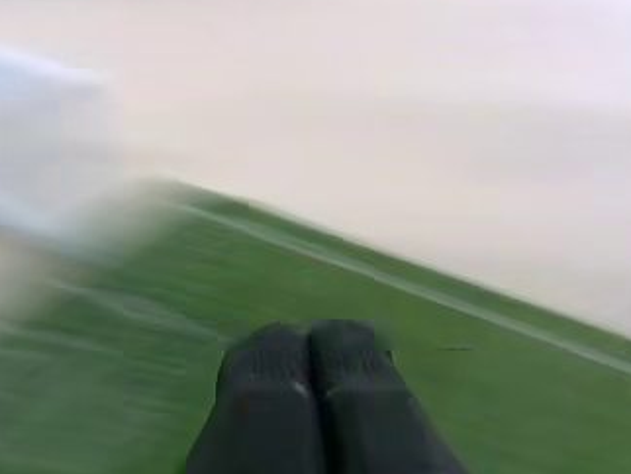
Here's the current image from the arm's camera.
pixel x=273, y=281 distance to camera ... 19 centimetres
3D dist pixel x=202, y=187 to pixel x=171, y=214 ... 2 centimetres
Euclidean pixel x=208, y=253–pixel x=432, y=290 ... 6 centimetres
measured depth of pixel x=171, y=214 ... 21 centimetres
